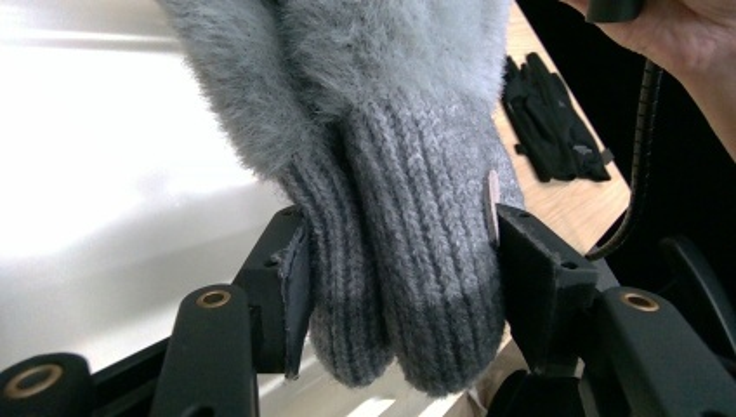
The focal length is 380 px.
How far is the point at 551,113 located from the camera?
52.4 cm

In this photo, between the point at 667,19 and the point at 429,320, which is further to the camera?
the point at 667,19

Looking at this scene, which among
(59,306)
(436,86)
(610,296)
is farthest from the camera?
(59,306)

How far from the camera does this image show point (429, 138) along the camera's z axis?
8.1 cm

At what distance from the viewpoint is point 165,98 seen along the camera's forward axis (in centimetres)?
23.8

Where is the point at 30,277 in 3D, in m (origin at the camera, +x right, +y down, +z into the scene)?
(-0.154, 0.031, 0.171)

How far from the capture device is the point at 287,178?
8.9 centimetres

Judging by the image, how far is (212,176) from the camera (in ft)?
0.78

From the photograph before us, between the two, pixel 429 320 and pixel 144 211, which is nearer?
pixel 429 320

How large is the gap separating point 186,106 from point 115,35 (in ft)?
0.20

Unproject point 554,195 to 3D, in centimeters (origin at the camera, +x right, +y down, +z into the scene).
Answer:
(23.1, -1.6, 46.7)

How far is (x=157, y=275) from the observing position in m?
0.20

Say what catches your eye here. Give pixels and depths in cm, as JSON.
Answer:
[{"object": "knit cuffs", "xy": [408, 287], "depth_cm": 8.1}]

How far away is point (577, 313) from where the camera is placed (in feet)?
0.23

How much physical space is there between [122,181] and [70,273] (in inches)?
2.12

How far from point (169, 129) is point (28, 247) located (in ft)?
0.31

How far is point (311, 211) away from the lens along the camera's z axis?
0.288 feet

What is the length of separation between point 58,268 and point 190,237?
6.0 cm
